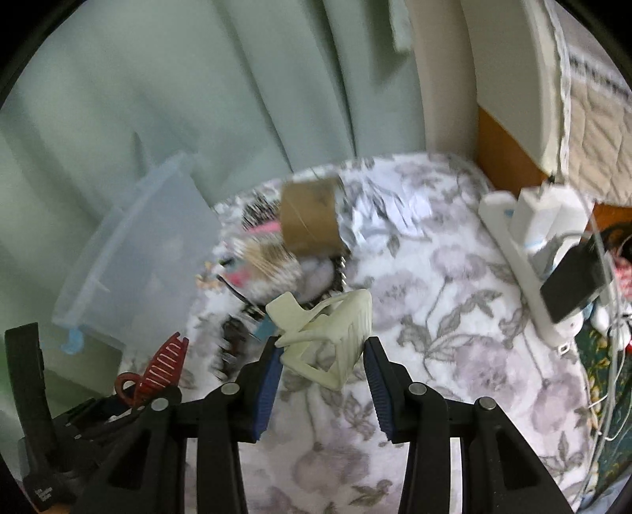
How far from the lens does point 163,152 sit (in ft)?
1.151

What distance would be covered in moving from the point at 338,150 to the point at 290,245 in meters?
0.230

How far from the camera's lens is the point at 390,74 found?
0.753 ft

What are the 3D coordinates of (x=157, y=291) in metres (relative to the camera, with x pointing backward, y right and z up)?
(-0.267, -0.210, -0.018)

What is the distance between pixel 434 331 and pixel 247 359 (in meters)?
0.183

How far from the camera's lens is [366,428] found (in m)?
0.162

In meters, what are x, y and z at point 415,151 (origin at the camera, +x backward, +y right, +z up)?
(-0.344, 0.161, 0.209)

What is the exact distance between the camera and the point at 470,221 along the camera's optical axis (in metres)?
0.238

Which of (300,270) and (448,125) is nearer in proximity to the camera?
(300,270)

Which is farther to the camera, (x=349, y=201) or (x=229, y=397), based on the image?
(x=349, y=201)

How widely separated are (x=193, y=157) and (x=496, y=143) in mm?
490

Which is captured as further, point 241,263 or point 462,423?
point 241,263

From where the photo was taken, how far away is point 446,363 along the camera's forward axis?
170 mm

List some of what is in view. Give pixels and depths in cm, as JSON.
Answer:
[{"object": "white power strip", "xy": [525, 276], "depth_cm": 16.6}]

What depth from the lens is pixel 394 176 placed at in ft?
1.074

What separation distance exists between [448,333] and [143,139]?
56.6 cm

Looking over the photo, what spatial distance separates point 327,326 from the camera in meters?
0.110

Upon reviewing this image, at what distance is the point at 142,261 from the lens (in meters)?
0.241
